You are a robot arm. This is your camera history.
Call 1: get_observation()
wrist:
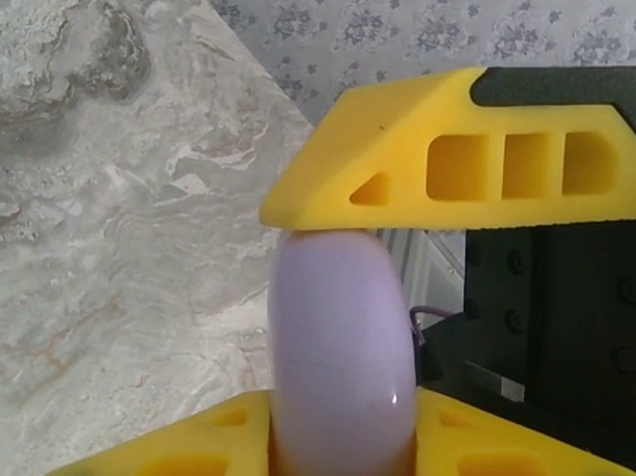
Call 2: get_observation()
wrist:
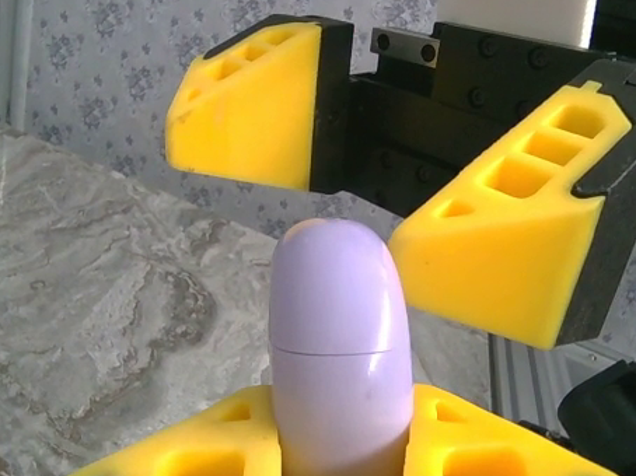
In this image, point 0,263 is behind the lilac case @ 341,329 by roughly 430mm.
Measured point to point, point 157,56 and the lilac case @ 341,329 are 703mm apart.
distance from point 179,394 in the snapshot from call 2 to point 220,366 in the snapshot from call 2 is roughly 48mm
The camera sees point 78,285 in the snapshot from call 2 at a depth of 513mm.
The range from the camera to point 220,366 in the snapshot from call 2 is 486mm.
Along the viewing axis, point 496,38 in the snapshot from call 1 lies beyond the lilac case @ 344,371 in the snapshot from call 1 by 536mm.
